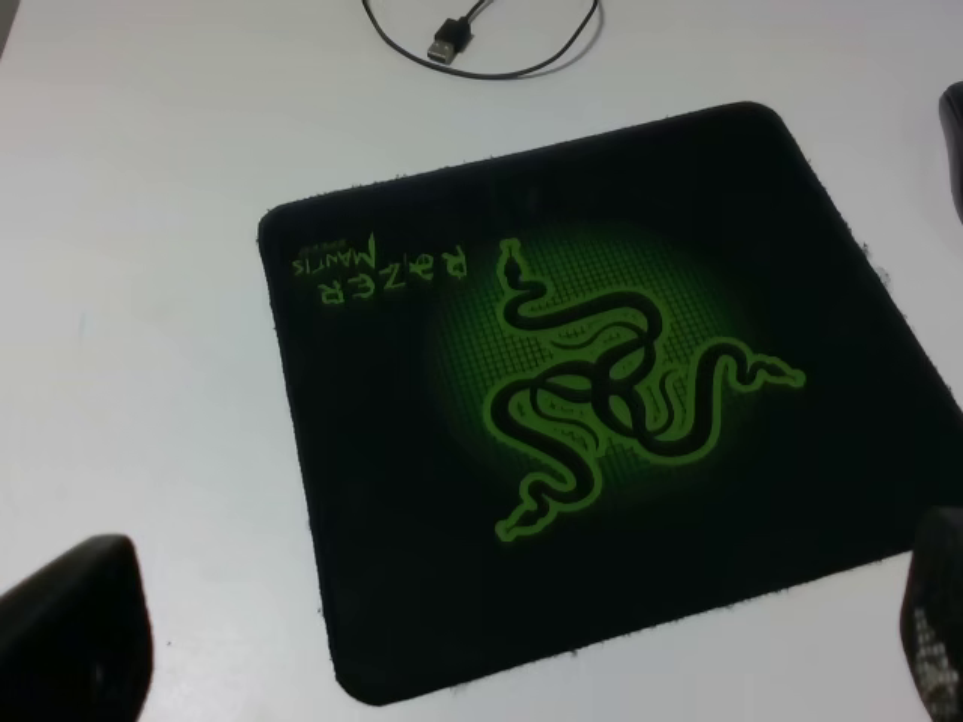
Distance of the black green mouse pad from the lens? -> 15.7 inches
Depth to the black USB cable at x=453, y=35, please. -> 20.3 inches
